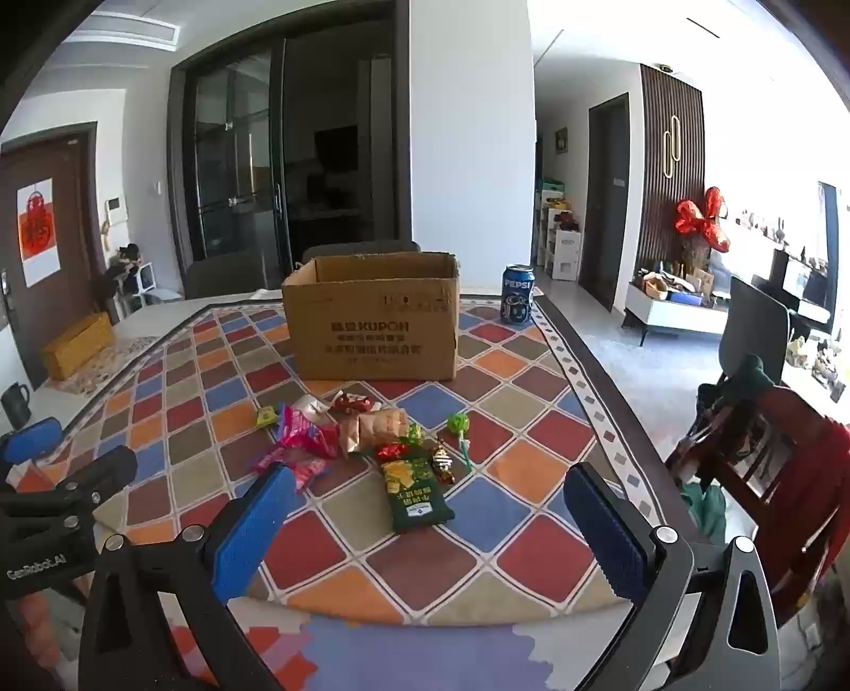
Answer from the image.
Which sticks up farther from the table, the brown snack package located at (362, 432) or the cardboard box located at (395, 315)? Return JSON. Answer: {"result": "cardboard box"}
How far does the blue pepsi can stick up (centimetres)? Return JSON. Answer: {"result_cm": 11.0}
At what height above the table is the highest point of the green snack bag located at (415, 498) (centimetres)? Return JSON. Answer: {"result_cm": 2.2}
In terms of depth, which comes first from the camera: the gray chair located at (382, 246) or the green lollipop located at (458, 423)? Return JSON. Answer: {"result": "green lollipop"}
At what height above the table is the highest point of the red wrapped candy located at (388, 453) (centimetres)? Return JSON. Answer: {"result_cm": 1.9}
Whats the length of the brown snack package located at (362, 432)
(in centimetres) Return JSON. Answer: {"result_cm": 7.6}
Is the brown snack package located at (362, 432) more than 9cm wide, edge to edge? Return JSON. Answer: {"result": false}
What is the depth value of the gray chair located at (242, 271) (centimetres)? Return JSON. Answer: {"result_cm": 98.2}
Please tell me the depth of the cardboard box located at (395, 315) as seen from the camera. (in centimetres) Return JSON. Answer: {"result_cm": 40.5}
